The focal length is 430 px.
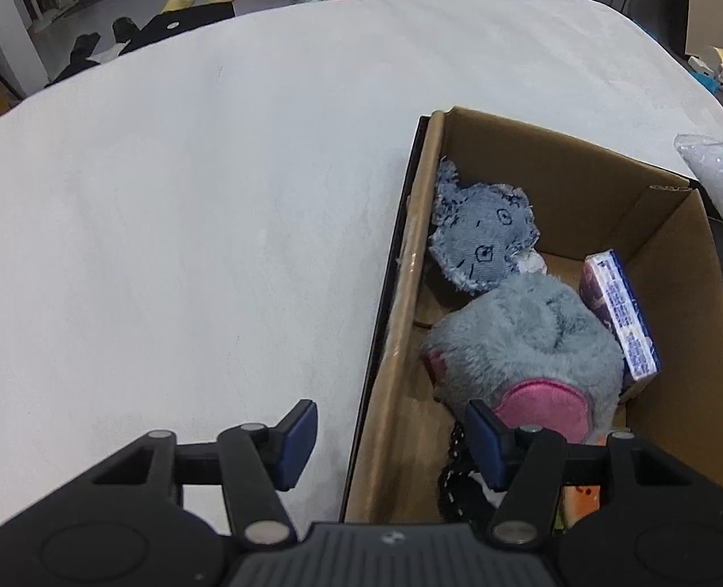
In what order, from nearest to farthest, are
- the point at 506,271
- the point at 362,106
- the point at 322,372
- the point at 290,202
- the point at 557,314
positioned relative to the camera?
the point at 557,314 → the point at 506,271 → the point at 322,372 → the point at 290,202 → the point at 362,106

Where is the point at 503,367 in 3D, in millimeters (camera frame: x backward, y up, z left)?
(-150, -27, -52)

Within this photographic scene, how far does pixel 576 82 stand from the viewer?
0.356 meters

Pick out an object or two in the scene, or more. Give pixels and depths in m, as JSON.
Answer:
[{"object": "frayed denim toy", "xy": [482, 239], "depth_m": 0.192}, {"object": "cardboard box", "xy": [681, 292], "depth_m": 0.167}, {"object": "white bed", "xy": [168, 213], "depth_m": 0.289}]

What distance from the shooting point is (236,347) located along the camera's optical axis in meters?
0.236

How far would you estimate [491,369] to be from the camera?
0.153m

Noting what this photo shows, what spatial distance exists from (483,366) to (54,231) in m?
0.349

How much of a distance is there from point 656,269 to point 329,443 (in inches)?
7.97

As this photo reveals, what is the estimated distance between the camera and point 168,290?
257 millimetres

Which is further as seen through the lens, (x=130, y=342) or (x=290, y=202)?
(x=290, y=202)

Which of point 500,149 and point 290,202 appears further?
point 290,202

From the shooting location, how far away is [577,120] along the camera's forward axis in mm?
326

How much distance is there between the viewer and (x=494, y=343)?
0.156 meters

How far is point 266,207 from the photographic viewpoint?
285 millimetres

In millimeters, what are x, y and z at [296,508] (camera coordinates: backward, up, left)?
(-194, -108, 34)

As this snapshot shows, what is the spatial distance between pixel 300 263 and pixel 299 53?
0.260m

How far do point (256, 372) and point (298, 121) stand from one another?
21.1 cm

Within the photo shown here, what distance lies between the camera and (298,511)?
0.634 ft
